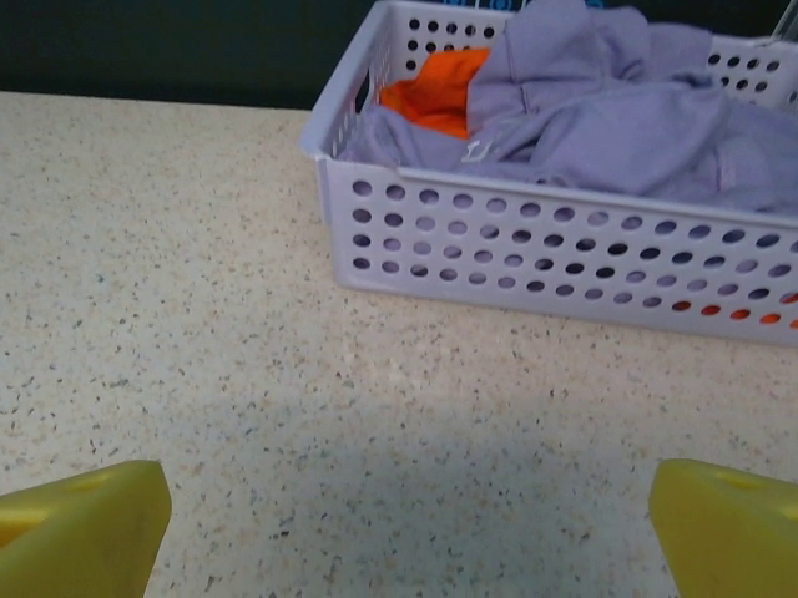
Query: Does the blue cloth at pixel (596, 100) appear on the left or right relative to the tool tip?
A. left
B. right
Result: B
Query: From where this photo was taken, how far away is the blue cloth?
A. 23 cm
B. 35 cm
Result: A
Query: How much do I need to move up or down, in my own frame, to center the gripper on the blue cloth?
A. 6 cm up
B. 6 cm down
Result: A
